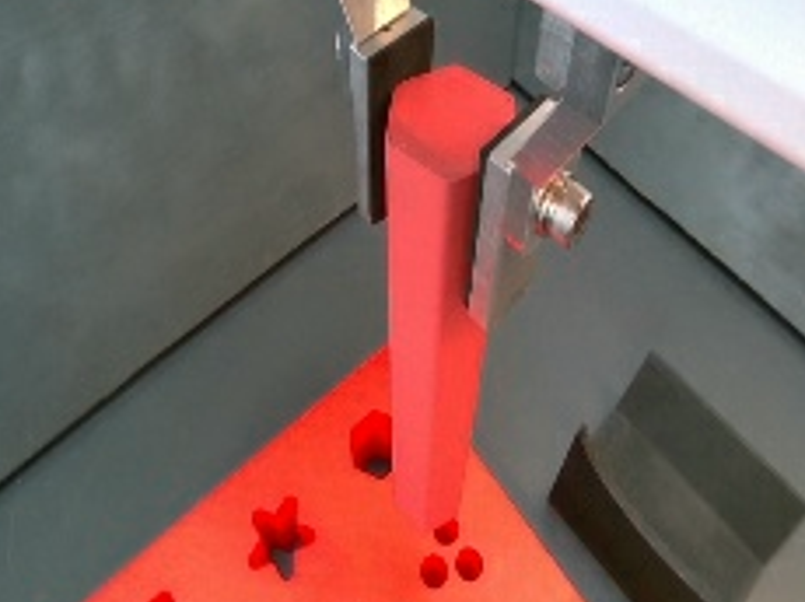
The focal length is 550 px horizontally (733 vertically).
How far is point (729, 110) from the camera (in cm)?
6.7
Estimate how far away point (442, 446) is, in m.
0.203
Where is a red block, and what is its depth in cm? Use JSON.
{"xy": [439, 124], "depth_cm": 13.2}
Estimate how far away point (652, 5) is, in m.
0.068
